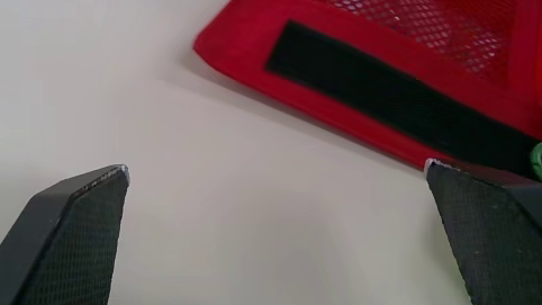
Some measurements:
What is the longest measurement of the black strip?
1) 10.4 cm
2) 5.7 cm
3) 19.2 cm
1
